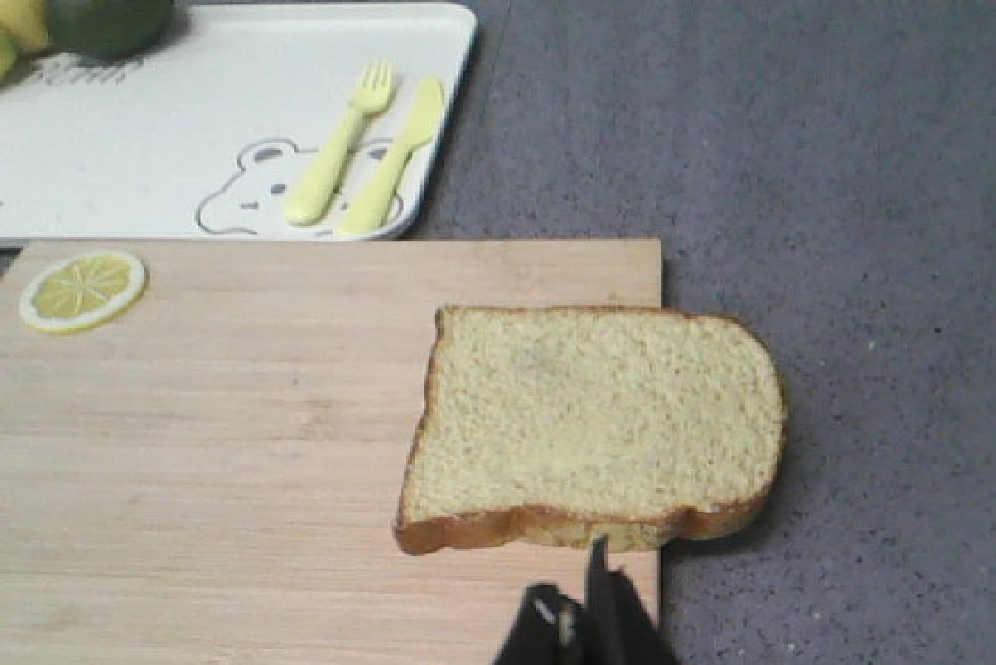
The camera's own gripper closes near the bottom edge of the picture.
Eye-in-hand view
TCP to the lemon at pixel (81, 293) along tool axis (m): 0.31
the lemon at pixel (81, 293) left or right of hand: left
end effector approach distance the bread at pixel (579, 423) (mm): 215
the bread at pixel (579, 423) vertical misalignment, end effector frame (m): 0.05 down
